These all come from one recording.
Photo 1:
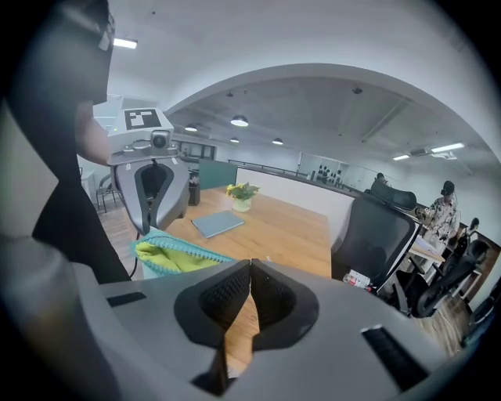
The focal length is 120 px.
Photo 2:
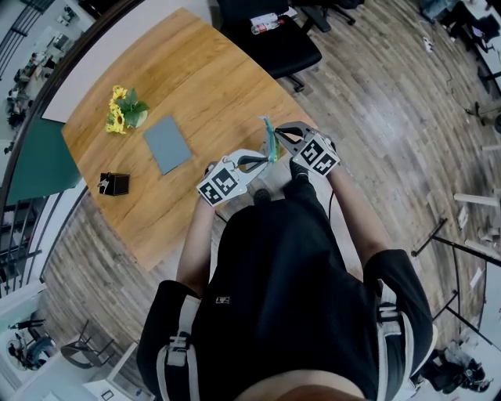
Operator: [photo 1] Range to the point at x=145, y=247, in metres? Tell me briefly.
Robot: 0.07 m from the camera.
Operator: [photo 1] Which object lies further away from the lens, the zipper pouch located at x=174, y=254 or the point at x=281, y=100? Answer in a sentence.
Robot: The point at x=281, y=100, it's more distant.
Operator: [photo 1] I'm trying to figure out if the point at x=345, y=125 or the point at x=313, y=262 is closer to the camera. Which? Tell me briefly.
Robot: The point at x=313, y=262.
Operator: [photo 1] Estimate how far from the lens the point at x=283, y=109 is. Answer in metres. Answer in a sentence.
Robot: The point at x=283, y=109 sits about 3.37 m away.
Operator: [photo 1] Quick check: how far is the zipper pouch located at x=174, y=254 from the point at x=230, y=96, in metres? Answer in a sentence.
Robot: That's roughly 4.27 m.
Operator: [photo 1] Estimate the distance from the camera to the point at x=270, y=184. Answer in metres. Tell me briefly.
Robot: 1.07 m from the camera.
